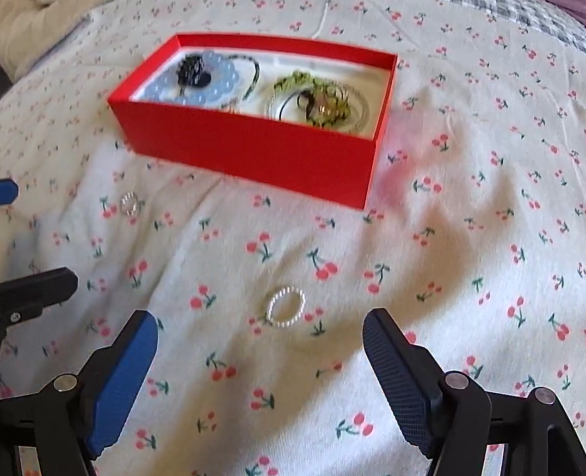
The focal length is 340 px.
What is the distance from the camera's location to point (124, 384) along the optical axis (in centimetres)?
7.7

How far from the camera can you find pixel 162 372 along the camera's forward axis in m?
0.154

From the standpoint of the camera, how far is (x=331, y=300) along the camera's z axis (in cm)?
16.6

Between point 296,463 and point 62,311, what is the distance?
16.3 centimetres

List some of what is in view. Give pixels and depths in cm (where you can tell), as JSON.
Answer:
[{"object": "small pearl ring", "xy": [285, 307]}, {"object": "cherry-print bedspread", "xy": [504, 225], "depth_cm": 16.9}, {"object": "red box", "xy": [259, 154], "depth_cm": 18.6}]

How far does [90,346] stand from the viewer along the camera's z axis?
158 millimetres

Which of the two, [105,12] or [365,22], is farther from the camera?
[105,12]

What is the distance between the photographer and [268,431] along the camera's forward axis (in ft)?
0.417

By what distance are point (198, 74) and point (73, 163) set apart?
127 millimetres

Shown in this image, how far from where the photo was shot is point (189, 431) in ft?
0.449

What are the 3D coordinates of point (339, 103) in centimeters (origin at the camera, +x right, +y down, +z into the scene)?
(2.9, -8.0, 18.8)

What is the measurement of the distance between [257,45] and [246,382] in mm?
222

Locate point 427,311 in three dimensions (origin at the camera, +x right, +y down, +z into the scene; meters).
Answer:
(0.064, 0.035, 0.147)

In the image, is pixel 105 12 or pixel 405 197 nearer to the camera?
pixel 405 197

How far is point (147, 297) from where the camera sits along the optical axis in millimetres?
175

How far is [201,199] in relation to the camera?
0.203 meters

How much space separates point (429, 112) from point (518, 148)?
3.07 inches

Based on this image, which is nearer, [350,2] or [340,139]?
[340,139]
